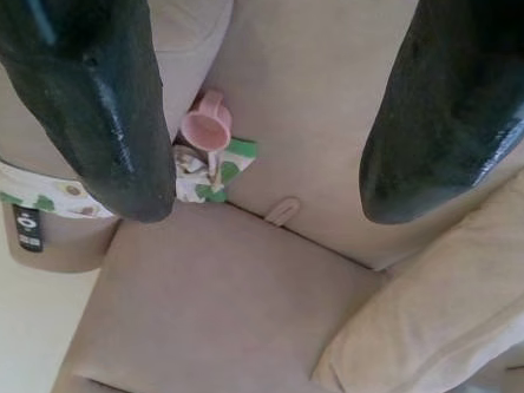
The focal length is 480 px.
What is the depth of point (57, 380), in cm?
88.8
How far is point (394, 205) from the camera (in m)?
0.095
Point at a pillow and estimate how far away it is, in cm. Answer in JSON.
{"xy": [516, 269], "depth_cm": 72.2}
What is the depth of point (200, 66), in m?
0.547
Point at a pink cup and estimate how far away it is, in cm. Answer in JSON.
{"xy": [207, 124], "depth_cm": 72.0}
